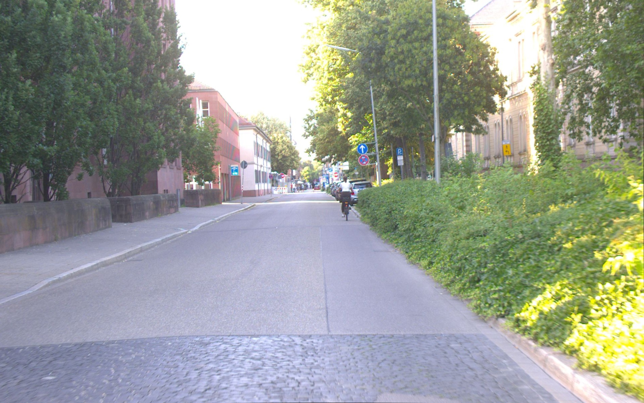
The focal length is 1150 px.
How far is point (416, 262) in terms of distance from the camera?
22.7m

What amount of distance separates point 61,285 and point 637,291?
12334 mm

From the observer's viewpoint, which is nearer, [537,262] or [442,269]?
[537,262]

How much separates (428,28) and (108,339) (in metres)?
34.0

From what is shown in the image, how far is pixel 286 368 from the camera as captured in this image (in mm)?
10187

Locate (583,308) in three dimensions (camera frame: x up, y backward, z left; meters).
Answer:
(-0.98, -10.29, -2.36)

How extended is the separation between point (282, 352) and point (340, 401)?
2452 mm

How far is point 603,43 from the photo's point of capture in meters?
45.4

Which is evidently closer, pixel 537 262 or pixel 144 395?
pixel 144 395

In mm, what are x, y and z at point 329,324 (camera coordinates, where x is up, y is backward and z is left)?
(-1456, -13234, -116)

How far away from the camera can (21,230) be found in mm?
27195

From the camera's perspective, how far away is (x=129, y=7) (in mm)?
48814

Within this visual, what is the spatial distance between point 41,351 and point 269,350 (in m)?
2.48

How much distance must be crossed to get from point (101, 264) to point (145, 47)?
25385 mm

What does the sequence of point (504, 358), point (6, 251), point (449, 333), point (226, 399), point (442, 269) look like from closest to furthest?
point (226, 399)
point (504, 358)
point (449, 333)
point (442, 269)
point (6, 251)

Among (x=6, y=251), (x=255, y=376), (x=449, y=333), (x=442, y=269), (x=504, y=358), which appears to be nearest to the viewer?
(x=255, y=376)

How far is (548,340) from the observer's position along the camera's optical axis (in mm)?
9973

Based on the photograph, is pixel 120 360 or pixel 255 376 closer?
pixel 255 376

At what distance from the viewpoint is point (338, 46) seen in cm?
7955

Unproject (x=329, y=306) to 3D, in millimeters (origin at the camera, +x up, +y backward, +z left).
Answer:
(-1433, -15162, -127)

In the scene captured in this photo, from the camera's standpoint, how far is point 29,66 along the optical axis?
89.5 feet

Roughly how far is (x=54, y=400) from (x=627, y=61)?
40602 mm

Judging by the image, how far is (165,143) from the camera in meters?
48.2
